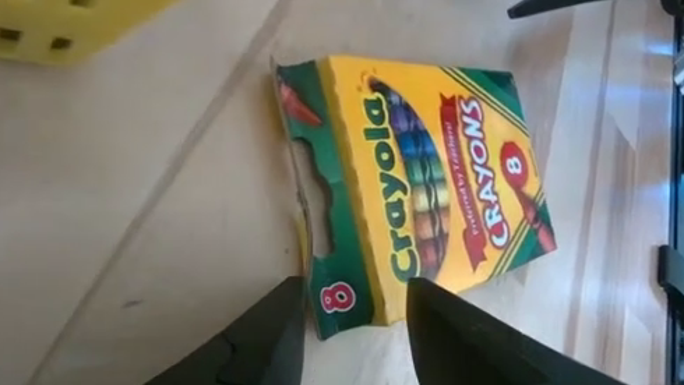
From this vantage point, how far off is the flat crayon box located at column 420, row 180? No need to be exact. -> 12cm.
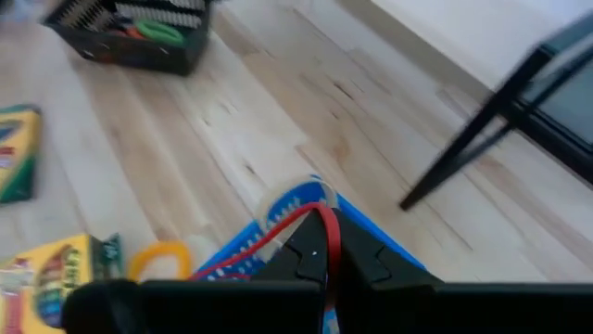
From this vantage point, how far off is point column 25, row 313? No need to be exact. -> 19cm.
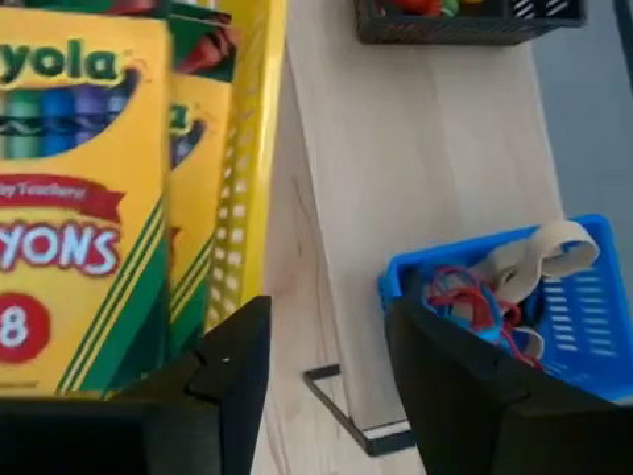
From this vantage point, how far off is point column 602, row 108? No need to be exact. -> 141cm.
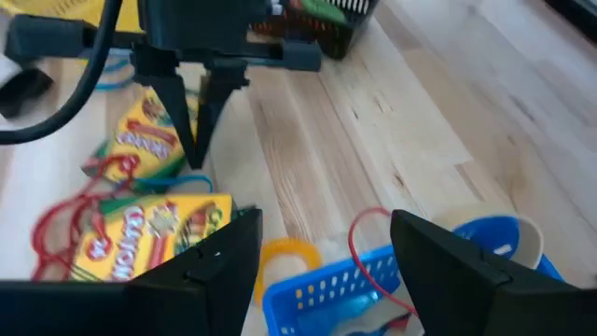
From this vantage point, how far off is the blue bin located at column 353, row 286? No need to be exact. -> 19cm.
